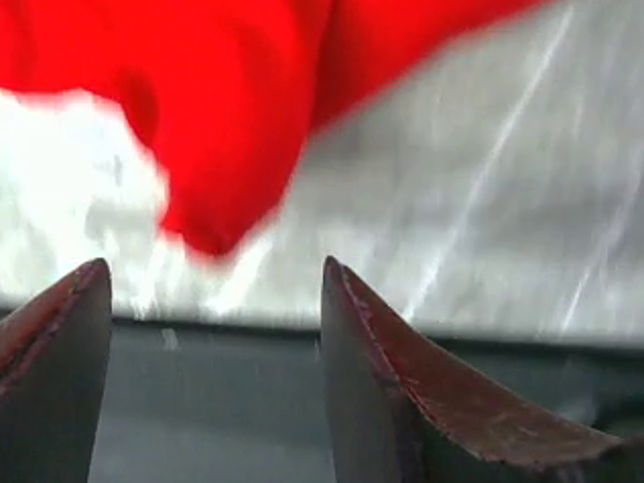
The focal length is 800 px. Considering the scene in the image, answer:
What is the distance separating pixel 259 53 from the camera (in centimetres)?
18.3

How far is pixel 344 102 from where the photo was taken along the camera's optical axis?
198mm

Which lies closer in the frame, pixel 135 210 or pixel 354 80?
pixel 354 80

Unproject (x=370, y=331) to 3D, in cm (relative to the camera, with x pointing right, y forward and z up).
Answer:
(0.6, 11.0, -1.2)

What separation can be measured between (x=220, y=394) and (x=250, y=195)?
0.243ft

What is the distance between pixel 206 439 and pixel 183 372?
0.079 ft

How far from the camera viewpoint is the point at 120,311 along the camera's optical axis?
0.23 m

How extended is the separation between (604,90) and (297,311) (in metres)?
0.10

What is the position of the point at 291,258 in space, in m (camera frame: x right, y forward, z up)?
(-0.009, 0.221, -0.005)

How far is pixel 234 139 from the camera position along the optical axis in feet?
0.62

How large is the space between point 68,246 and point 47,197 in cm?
1.6

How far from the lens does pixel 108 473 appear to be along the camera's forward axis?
0.26 m

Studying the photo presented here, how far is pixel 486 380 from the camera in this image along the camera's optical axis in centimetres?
9.6

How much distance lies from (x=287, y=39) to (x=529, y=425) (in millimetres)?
123

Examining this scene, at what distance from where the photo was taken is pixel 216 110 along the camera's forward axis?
0.617 feet

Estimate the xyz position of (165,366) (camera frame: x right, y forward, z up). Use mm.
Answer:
(-47, 239, -37)

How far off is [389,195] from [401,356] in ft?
0.37

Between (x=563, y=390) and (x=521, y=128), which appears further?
(x=563, y=390)

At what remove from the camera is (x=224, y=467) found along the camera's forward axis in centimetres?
25.2

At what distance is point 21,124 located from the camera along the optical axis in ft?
0.70

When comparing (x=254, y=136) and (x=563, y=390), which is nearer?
(x=254, y=136)
